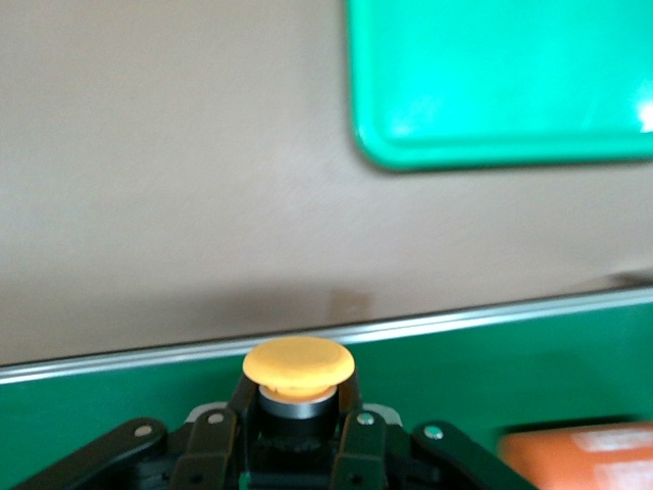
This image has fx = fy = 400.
**What depth does the camera see the orange-yellow cap located at (297, 368) at? Report lengths in centimeters. Format: JSON**
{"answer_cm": 13.0}

**What's the front-to-back distance from the spot at pixel (349, 425) to the spot at pixel (547, 353), relative to the camera? Report lengths in centimeters. Format: JSON**
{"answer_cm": 9.2}

**50 cm: is the spot at pixel (103, 63) farther than that from the camera? Format: JSON**
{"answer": false}

**i need the depth for the spot at pixel (134, 93)
Report lengths in centimeters. Format: JSON**
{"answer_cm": 26.2}

**What's the camera depth reading for the spot at pixel (451, 288)? Report lengths in centimeters. Format: JSON**
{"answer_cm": 27.4}

